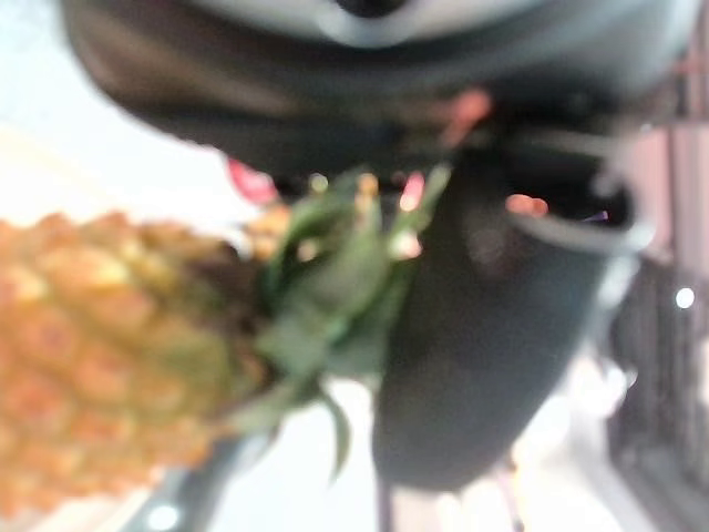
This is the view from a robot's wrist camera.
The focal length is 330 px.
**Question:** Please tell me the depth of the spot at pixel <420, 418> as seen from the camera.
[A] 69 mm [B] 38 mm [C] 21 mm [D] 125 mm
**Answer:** [A]

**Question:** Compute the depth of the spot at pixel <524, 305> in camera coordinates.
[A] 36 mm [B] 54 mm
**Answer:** [B]

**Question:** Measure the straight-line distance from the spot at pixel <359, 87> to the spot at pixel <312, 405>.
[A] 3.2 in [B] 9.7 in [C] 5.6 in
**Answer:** [A]

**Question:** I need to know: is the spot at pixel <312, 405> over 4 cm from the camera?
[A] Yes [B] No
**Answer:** [A]

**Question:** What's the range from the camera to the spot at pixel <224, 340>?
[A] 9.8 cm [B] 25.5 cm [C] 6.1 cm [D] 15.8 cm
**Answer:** [A]

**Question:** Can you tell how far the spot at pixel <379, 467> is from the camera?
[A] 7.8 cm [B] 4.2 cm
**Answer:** [A]

